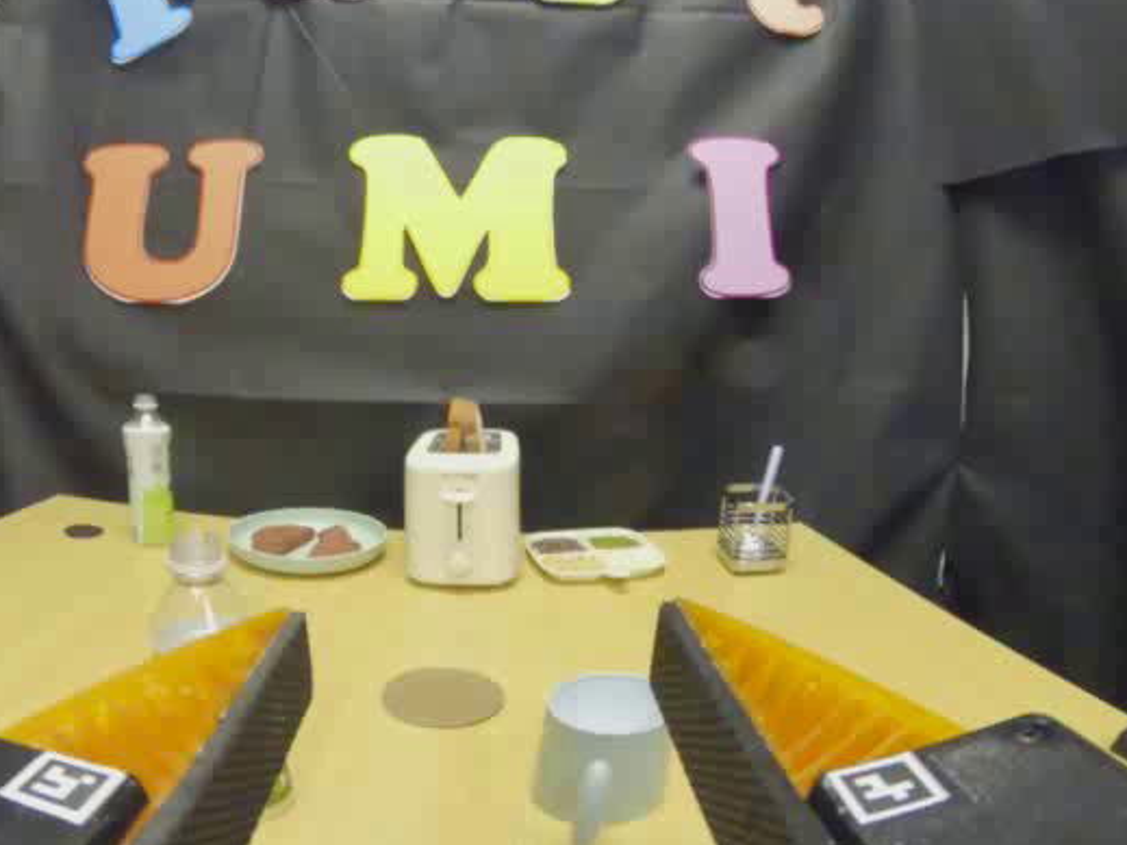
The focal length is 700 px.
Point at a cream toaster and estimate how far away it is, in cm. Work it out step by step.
Pixel: (463, 507)
Endpoints: (402, 494), (520, 494)
Span in the image = 520 - 402 = 118 px
Real span ~ 12.5 cm
Distance from the camera = focal length * real span / span in the image = 700 * 12.5 / 118 = 74.2 cm
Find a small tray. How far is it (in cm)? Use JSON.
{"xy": [596, 552], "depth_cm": 80.6}
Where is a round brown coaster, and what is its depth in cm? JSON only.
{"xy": [444, 696], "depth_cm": 45.1}
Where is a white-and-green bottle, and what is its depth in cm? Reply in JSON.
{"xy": [148, 470], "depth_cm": 76.4}
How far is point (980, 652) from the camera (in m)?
0.435
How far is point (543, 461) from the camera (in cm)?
103.1
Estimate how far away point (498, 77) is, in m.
1.070
